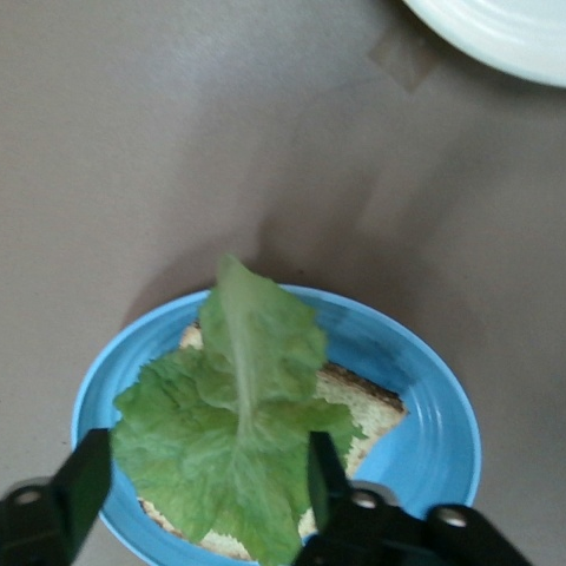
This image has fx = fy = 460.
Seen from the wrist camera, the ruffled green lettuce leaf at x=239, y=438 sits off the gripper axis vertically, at 0.2 inches up.
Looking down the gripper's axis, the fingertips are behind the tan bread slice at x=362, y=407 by 2.1 inches.
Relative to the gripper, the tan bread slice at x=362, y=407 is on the right.
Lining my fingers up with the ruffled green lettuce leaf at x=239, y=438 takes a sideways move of 0.4 inches to the right.
